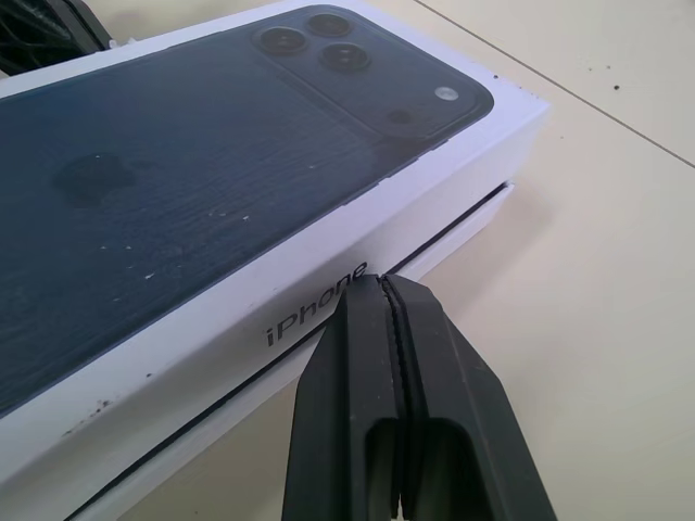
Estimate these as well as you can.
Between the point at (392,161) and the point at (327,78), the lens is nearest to the point at (392,161).
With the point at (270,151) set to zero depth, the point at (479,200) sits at 31mm.
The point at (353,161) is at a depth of 100mm.
